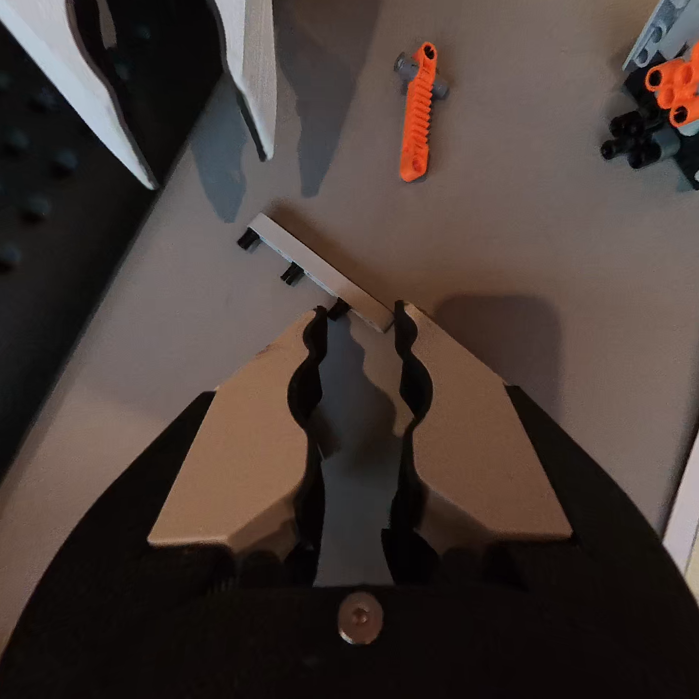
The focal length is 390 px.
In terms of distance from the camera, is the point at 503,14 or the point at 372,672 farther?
the point at 503,14

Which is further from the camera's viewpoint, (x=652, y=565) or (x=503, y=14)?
(x=503, y=14)

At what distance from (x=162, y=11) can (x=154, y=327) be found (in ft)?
0.441

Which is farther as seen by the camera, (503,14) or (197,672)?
(503,14)

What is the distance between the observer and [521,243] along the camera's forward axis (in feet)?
0.505

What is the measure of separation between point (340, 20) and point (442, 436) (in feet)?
0.664

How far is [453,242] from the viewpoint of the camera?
15.7 cm

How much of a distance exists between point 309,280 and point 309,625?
12.9cm

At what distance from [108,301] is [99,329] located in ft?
0.040

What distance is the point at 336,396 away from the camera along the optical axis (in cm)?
15.2

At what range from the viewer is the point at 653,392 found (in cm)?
13.8

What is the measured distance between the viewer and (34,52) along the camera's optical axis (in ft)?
0.354

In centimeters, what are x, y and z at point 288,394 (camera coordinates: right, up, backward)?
(-1.4, -1.1, -9.5)

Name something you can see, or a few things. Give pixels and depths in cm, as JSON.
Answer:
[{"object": "black pins", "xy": [291, 272], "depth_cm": 15.8}, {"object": "grey beam", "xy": [321, 271], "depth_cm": 15.4}, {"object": "desk", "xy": [504, 234], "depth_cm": 15.6}]

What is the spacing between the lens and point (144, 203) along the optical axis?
0.564 ft

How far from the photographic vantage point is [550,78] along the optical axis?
165 mm

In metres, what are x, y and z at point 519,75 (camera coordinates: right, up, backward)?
(0.075, 0.121, -0.167)

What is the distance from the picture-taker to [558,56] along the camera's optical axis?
16.7cm
